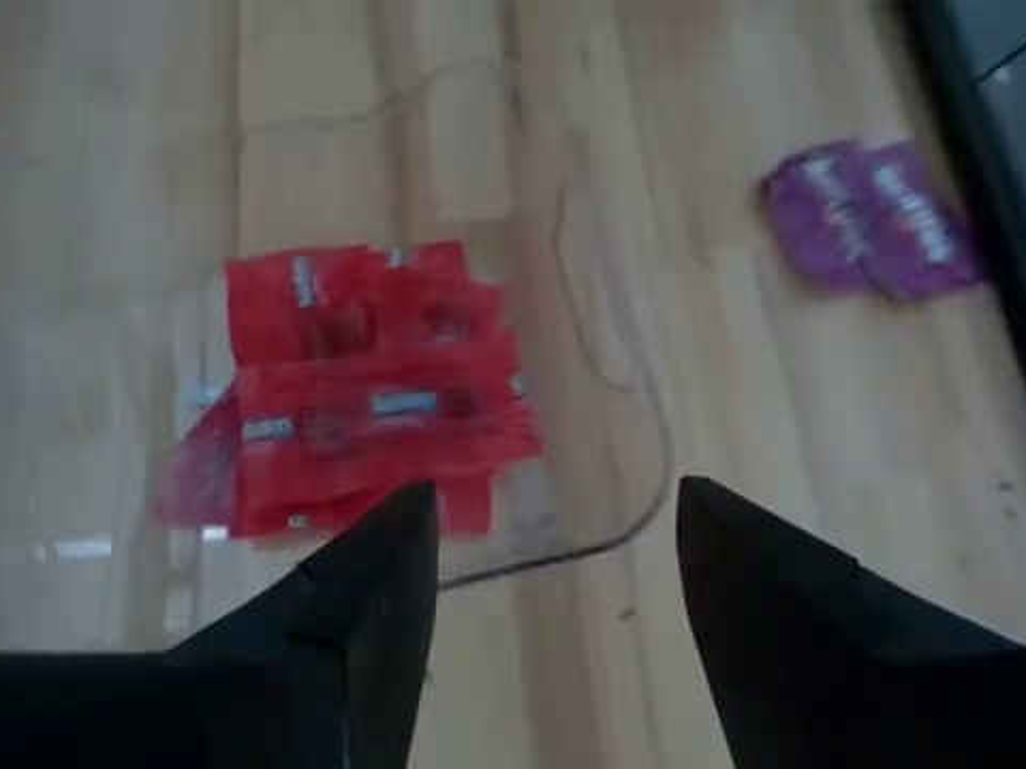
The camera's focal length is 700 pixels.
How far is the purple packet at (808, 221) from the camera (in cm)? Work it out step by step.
Real size ≈ 5.2 cm
Endpoints: (773, 227), (870, 212)
Size in pixels = √((870 - 773)² + (227 - 212)²) = 98 px
Depth = focal length × real size / size in pixels = 700 × 5.2 / 98 = 37.1 cm
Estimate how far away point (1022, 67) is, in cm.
169.5
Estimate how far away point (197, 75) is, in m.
0.347
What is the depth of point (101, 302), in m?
0.304
